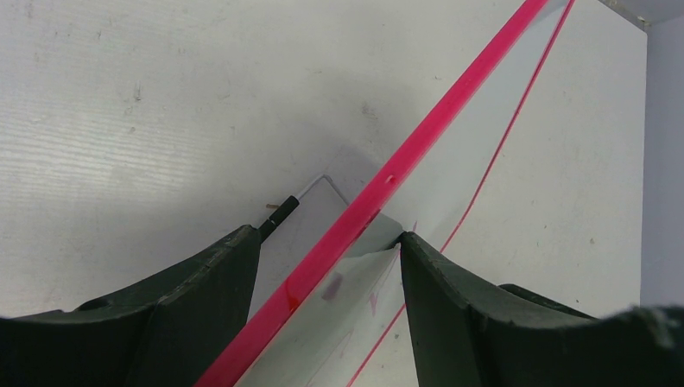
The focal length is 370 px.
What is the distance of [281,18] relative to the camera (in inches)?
12.20

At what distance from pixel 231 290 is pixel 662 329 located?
0.108m

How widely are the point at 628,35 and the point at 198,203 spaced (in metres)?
0.777

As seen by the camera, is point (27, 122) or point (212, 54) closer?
point (27, 122)

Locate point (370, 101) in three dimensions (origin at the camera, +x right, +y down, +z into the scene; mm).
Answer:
(28, -88, 357)

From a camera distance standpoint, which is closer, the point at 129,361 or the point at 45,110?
the point at 129,361

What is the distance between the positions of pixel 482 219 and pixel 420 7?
9.74 inches

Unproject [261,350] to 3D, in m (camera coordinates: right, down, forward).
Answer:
(-0.018, 0.036, 0.085)

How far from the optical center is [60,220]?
0.757ft

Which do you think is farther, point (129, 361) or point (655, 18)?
point (655, 18)

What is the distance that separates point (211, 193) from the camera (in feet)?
0.915

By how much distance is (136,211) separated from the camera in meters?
0.253

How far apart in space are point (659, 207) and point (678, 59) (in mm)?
277

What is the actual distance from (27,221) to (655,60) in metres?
0.970

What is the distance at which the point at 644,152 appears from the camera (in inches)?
27.04

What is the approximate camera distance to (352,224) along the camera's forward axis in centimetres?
9.3

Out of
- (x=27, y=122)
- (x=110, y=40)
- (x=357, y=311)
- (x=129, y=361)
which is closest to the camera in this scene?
(x=129, y=361)

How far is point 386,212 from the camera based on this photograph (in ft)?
0.409

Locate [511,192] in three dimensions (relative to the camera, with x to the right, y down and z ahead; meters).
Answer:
(0.215, -0.002, 0.473)

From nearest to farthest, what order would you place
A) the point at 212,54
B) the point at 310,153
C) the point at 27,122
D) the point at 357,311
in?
1. the point at 357,311
2. the point at 27,122
3. the point at 212,54
4. the point at 310,153

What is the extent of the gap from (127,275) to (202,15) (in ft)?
0.638

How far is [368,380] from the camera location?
1.162 ft

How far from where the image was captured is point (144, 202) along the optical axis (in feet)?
0.838
